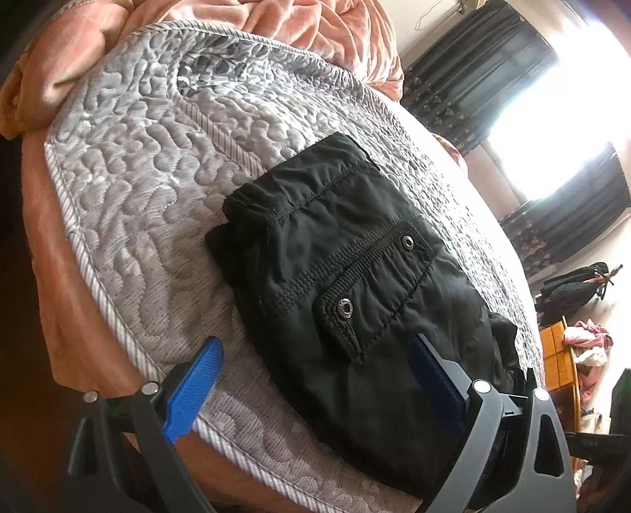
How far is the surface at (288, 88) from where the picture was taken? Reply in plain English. Close to 299 millimetres.
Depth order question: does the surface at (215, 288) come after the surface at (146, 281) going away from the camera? yep
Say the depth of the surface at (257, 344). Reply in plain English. I'd say 124 millimetres.
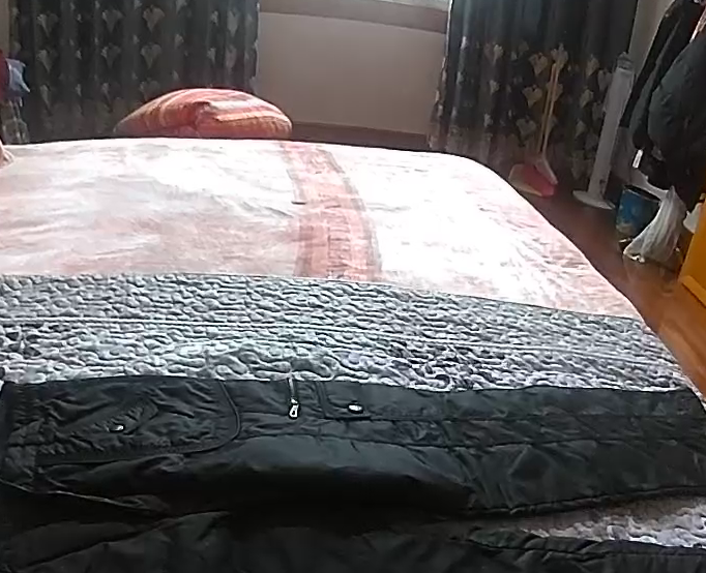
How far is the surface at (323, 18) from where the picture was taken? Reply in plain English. Close to 3241 millimetres.
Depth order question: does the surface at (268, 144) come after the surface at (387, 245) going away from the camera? yep
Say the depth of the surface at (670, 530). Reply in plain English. I'd say 636 millimetres.
